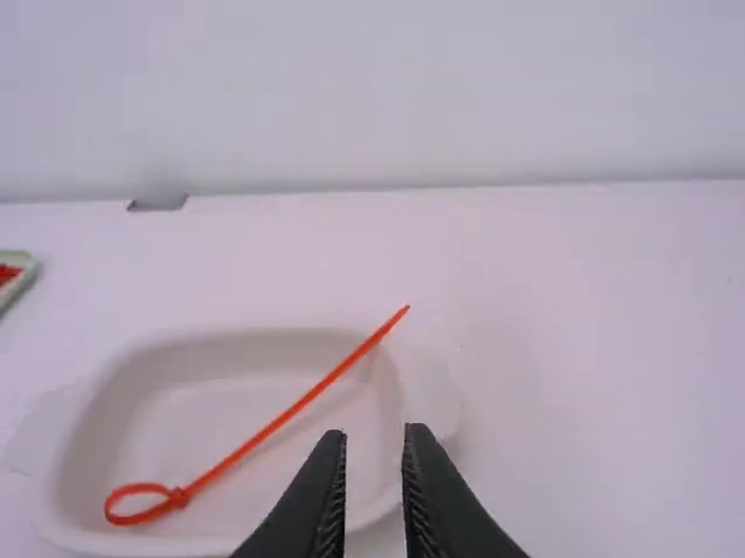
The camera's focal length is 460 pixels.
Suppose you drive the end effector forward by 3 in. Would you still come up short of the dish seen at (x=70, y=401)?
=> yes
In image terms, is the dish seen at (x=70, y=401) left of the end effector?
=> yes
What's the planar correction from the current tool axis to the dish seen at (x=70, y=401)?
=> 6.8 in left; 3.9 in down
